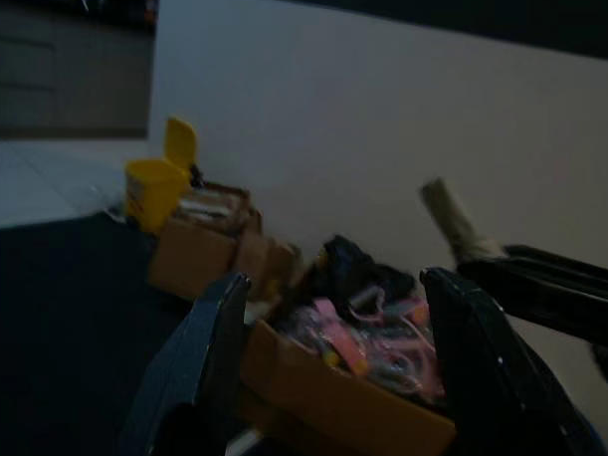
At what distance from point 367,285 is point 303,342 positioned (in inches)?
10.38

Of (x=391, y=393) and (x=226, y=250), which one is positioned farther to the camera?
(x=226, y=250)

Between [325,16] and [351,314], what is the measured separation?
77.5 centimetres

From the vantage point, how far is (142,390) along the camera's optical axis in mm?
69

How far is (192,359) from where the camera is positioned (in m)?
0.07

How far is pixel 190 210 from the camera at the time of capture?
1.23 meters

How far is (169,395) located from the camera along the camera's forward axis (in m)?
0.07

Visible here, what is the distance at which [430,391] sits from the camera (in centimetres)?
77.9

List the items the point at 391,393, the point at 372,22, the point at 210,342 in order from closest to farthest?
1. the point at 210,342
2. the point at 391,393
3. the point at 372,22

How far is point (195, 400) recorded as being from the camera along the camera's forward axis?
0.212 feet

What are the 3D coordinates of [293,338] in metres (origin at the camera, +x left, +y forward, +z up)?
(0.022, 0.811, -0.220)

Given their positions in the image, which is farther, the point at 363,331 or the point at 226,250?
the point at 226,250

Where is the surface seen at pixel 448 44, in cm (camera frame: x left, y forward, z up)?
(-32.2, 90.0, 41.0)

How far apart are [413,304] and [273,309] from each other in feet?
1.03

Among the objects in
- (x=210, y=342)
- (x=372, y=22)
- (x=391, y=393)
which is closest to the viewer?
(x=210, y=342)

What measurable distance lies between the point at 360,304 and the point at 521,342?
0.89 m

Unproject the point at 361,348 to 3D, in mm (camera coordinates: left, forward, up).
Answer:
(-112, 780, -234)

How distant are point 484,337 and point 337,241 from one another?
3.233ft

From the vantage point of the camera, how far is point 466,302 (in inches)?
3.41

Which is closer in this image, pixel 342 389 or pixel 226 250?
pixel 342 389

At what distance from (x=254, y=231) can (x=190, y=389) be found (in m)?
1.26

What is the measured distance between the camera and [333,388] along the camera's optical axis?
784 millimetres

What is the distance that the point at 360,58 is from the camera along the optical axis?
1.03 m
